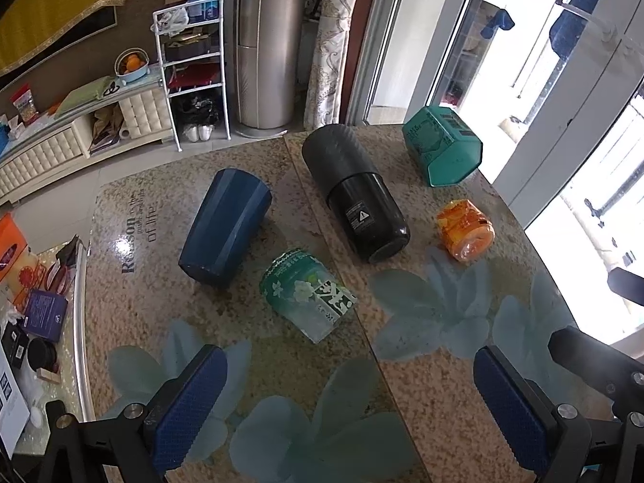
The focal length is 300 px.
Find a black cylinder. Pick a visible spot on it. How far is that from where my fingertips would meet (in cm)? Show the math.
Where the fingertips would meet: pixel (354, 340), depth ≈ 13.1 cm
Black cylinder: pixel (356, 198), depth ≈ 31.7 cm
Ahead = object depth − fingertip depth = 31.7 − 13.1 = 18.6 cm
Right of the fingertips ≈ 0.2 cm
Down from the fingertips ≈ -10.5 cm
Straight-line distance = √(ahead² + right² + down²) = √(18.6² + 0.2² + (-10.5)²) = 21.4 cm
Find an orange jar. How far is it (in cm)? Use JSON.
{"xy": [465, 229], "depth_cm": 33.8}
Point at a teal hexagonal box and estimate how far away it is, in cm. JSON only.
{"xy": [441, 145], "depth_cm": 38.0}
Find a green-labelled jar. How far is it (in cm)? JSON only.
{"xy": [308, 293], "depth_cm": 25.6}
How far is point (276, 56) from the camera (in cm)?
120.1
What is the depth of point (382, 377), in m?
0.29
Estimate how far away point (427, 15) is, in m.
1.17
